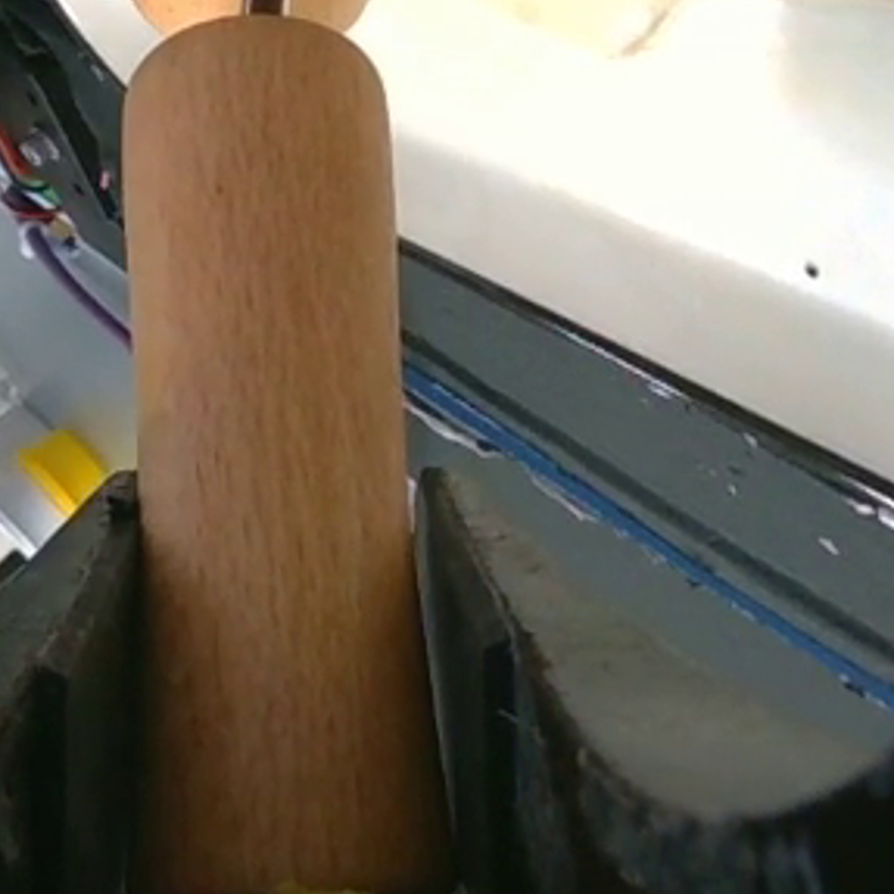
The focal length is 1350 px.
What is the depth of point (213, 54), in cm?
13.5
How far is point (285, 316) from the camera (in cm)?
12.3
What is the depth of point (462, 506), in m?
0.12
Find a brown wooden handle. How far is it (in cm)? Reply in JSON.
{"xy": [288, 798], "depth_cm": 10.7}
